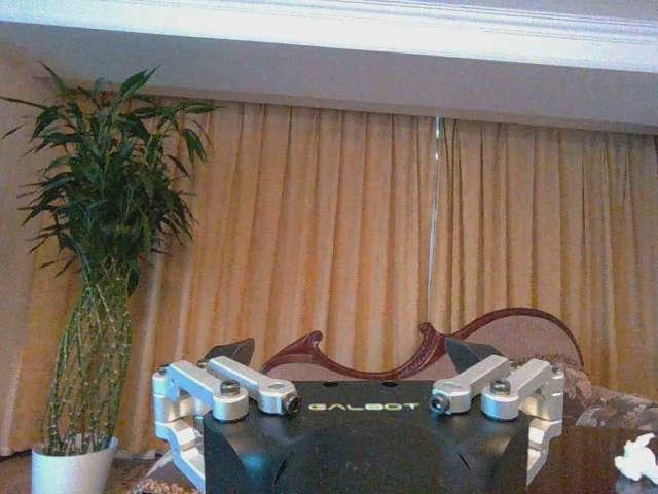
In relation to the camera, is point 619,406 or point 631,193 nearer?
point 619,406

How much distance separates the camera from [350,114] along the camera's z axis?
2.727m

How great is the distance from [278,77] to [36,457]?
211.2 centimetres

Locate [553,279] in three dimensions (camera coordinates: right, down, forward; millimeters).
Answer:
(1463, 173, 2636)

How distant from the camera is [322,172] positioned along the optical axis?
2.665 meters

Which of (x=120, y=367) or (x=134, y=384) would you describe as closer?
(x=120, y=367)

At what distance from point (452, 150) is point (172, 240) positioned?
194.6 centimetres

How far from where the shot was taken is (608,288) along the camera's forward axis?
261.5cm

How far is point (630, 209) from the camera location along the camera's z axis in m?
2.733

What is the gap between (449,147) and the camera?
2739mm

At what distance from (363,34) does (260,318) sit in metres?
1.687

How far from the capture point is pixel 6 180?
224.4cm

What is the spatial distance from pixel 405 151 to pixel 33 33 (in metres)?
2.145

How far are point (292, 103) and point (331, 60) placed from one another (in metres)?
0.651

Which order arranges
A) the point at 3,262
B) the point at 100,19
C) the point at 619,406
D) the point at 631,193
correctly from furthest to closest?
the point at 631,193, the point at 3,262, the point at 100,19, the point at 619,406

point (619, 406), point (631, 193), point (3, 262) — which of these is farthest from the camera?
point (631, 193)

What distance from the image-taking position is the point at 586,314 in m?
2.642

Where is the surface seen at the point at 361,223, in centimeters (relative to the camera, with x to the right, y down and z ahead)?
(19.9, -18.9, 262.4)

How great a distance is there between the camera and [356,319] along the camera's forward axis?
2554mm

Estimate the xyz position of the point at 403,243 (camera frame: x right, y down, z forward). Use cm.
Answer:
(46.9, -6.2, 260.6)

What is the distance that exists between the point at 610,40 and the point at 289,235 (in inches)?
78.31

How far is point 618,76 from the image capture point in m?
2.028

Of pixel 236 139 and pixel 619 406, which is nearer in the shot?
pixel 619 406
